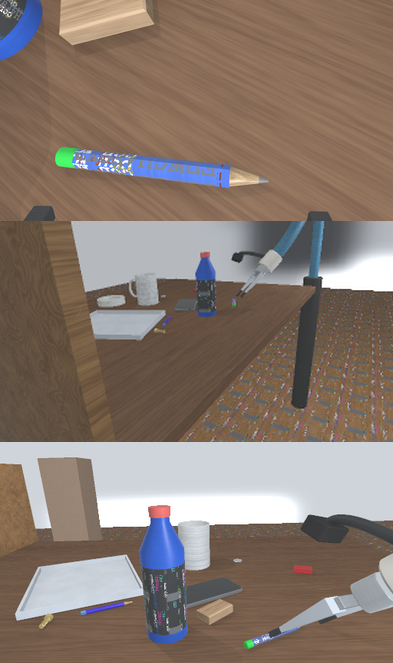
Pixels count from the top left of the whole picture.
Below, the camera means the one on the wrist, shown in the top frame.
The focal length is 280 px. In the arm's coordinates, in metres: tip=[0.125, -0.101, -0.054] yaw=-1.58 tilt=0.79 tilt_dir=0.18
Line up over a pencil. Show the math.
Pencil: at (156, 167)
Where the gripper would land if lowered vertically: (191, 212)
Error right in the image ≈ -0.016 m
Error up in the image ≈ 0.021 m
Image right, in the arm's axes = (cos(yaw), sin(yaw)) = (cos(-1.58), sin(-1.58)) = (-0.009, -1.000)
Image up, in the arm's axes = (-sin(yaw), cos(yaw)) = (1.000, -0.009)
Move = error right × image right + error up × image up = -0.016 × (-0.009, -1.000) + 0.021 × (1.000, -0.009) = (0.021, 0.016) m
Target = tip + move = (0.125, -0.101) + (0.021, 0.016) = (0.146, -0.085) m
Distance to move = √(0.021² + 0.016²) = 0.026 m
Lined up to begin with (within 0.02 m)? 0.026 ≥ 0.02, so no
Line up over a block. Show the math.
Block: at (106, 9)
Where the gripper would land if lowered vertically: (191, 212)
Error right in the image ≈ -0.053 m
Error up in the image ≈ 0.116 m
Image right, in the arm's axes = (cos(yaw), sin(yaw)) = (cos(-1.58), sin(-1.58)) = (-0.009, -1.000)
Image up, in the arm's axes = (-sin(yaw), cos(yaw)) = (1.000, -0.009)
Move = error right × image right + error up × image up = -0.053 × (-0.009, -1.000) + 0.116 × (1.000, -0.009) = (0.116, 0.052) m
Target = tip + move = (0.125, -0.101) + (0.116, 0.052) = (0.241, -0.049) m
Distance to move = √(0.116² + 0.052²) = 0.127 m
Lined up to begin with (within 0.02 m)? 0.127 ≥ 0.02, so no
